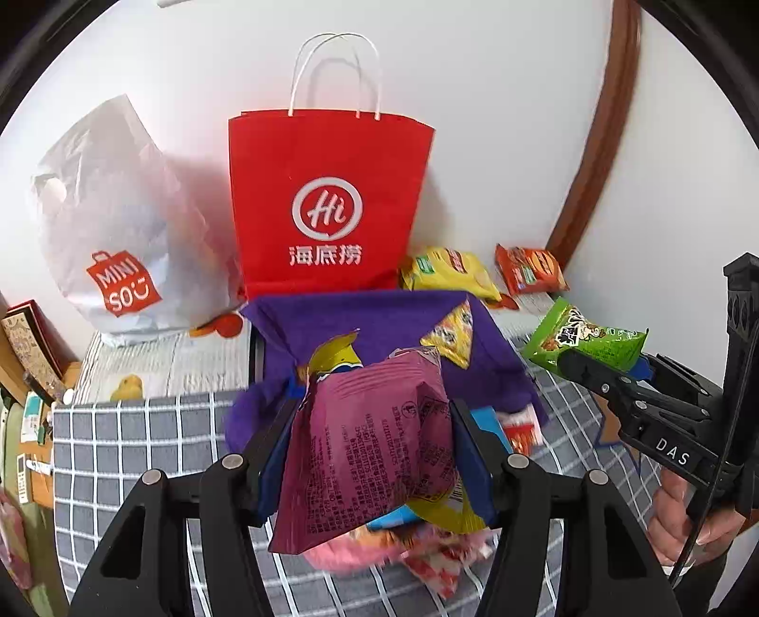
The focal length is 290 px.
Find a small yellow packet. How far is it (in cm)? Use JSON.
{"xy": [451, 335], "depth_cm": 38.0}
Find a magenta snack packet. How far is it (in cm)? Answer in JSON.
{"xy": [373, 434], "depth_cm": 9.0}
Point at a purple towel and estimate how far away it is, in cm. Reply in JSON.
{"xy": [391, 320], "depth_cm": 42.2}
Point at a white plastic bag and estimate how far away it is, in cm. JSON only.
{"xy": [154, 256], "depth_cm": 24.8}
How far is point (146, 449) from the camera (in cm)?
22.6
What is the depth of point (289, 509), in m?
0.078
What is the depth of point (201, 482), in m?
0.061
